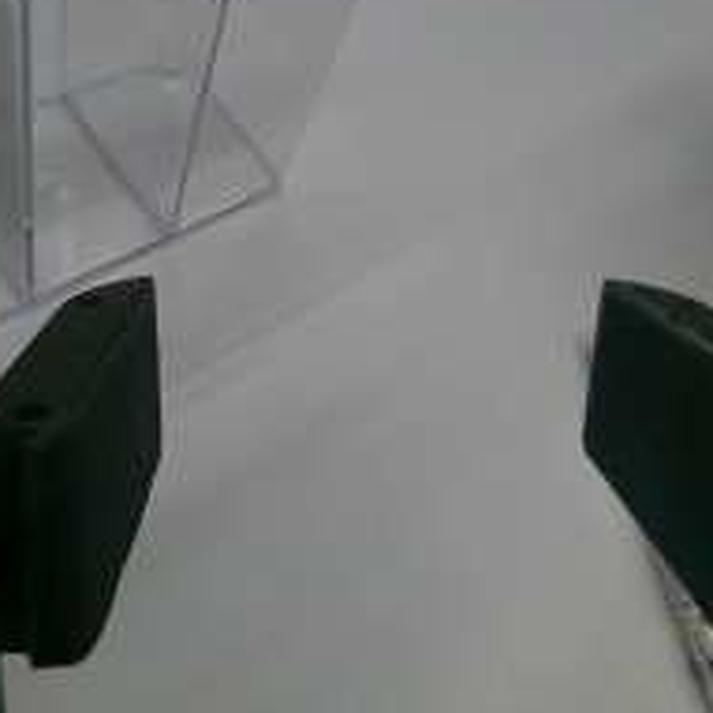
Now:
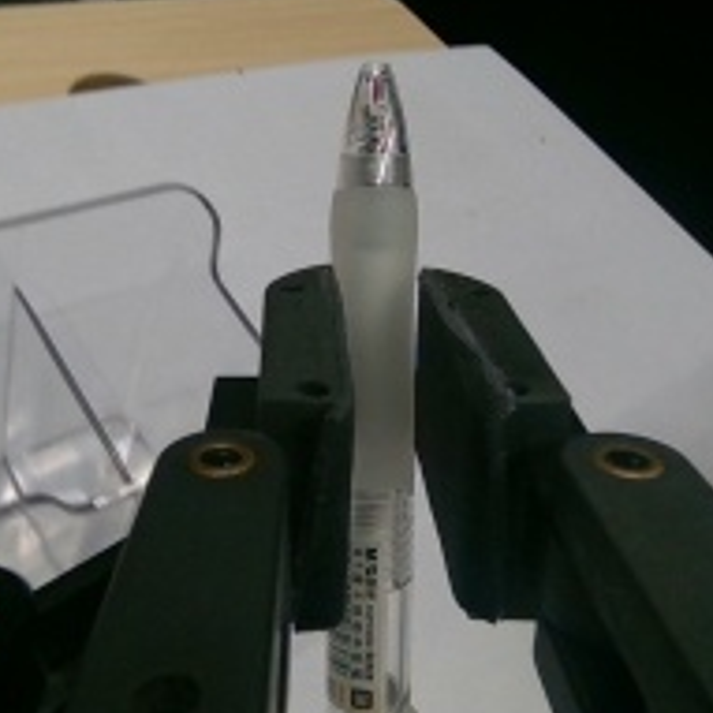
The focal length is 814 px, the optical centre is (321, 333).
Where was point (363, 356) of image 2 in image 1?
moved
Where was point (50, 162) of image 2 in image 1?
out of view
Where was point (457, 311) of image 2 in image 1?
on the gripper
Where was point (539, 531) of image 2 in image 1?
on the gripper
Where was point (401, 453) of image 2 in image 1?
on the gripper
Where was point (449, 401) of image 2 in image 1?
on the gripper
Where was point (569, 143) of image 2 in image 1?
out of view
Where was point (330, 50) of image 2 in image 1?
out of view
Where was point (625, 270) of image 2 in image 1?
out of view
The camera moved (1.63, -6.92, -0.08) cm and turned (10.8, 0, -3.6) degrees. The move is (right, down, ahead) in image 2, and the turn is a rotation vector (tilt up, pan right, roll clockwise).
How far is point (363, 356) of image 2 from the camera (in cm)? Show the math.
In image 1: it moved, so can't triangulate
Depth by eye ≈ 10.1 cm
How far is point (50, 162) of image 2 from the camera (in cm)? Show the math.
In image 1: out of view, so can't triangulate
Depth by eye ≈ 32.7 cm
